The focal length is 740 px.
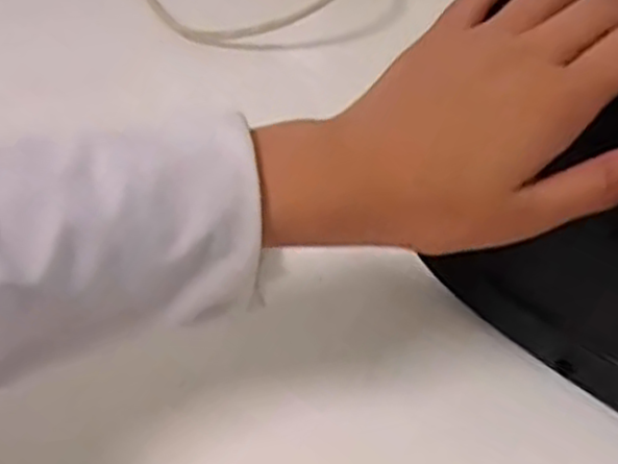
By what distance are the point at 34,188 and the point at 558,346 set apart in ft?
0.869

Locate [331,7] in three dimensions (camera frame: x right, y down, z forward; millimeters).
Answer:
(19, -181, 595)

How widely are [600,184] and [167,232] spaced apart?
153 mm

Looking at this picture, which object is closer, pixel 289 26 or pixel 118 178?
pixel 118 178

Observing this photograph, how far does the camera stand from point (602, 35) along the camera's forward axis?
0.273 metres

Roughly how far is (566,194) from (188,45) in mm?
346

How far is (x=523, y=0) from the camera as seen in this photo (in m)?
0.289

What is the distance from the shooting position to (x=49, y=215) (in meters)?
0.240

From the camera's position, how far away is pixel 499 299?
399 millimetres

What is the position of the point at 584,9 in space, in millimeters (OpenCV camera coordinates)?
(98, -80, 278)

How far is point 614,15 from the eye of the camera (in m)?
0.275

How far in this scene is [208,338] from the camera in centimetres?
38.3

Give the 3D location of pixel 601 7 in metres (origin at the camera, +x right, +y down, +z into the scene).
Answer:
(0.104, -0.081, 0.276)

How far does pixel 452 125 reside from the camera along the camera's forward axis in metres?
0.268

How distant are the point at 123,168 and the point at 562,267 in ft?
0.726

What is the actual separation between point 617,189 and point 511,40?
0.210 feet

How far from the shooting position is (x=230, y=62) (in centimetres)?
53.9

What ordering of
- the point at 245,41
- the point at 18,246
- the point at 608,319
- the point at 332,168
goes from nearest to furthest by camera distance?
the point at 18,246, the point at 332,168, the point at 608,319, the point at 245,41

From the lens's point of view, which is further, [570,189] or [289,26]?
[289,26]

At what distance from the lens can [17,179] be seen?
0.242 m

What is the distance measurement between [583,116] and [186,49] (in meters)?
0.337

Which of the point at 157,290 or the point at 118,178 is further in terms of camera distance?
the point at 157,290

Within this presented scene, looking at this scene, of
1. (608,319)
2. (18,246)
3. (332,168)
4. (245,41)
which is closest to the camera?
(18,246)
